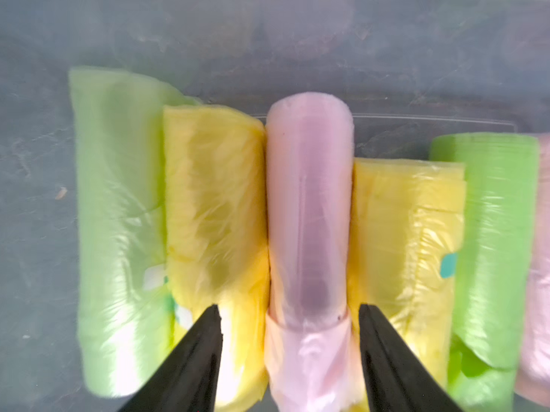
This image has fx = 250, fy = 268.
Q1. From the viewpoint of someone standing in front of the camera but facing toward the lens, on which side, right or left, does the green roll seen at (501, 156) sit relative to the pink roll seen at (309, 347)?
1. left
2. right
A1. 1

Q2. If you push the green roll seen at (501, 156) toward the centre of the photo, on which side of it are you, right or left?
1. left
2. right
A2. 2

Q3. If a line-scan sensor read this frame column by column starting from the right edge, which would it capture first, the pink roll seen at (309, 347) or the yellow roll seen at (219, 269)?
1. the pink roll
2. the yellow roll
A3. 1

